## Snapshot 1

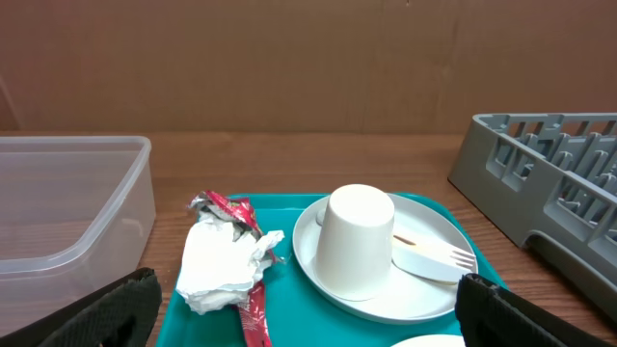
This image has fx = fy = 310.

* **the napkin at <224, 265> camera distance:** 24 cm
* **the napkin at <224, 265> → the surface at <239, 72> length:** 41 cm
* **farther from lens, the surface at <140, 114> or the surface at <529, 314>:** the surface at <140, 114>
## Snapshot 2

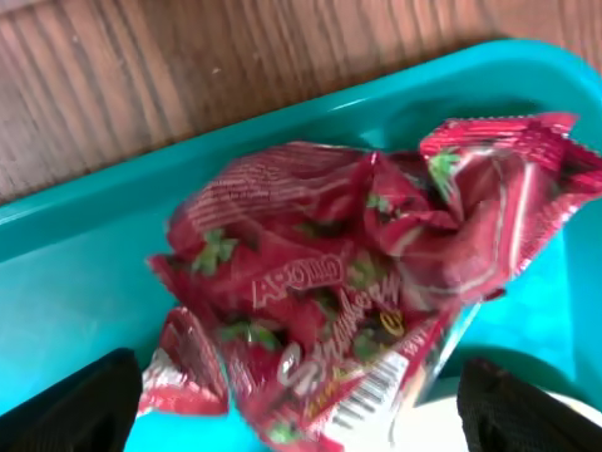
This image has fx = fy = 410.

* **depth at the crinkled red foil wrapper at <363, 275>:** 10 cm
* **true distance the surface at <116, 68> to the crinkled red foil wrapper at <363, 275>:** 9 cm
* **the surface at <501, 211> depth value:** 10 cm
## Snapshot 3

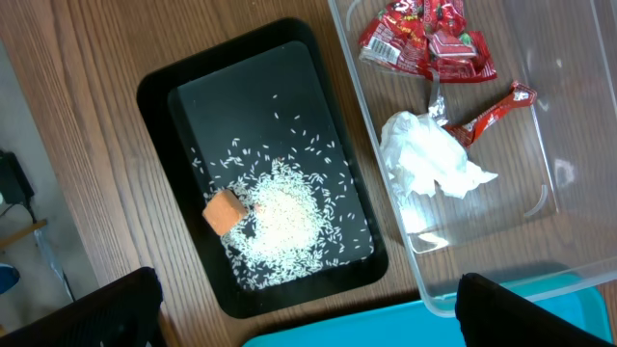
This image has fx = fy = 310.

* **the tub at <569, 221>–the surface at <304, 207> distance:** 28 cm
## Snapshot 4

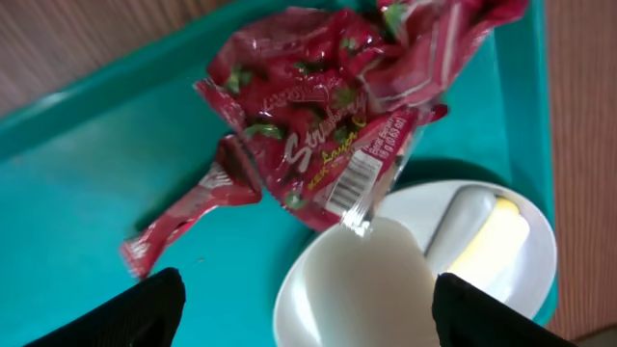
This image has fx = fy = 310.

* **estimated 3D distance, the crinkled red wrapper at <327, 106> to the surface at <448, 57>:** 5 cm
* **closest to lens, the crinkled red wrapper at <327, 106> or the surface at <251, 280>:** the crinkled red wrapper at <327, 106>
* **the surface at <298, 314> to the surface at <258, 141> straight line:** 13 cm
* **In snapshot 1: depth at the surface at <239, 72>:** 56 cm
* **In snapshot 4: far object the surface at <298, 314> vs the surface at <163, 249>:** the surface at <298, 314>
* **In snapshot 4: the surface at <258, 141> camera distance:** 12 cm
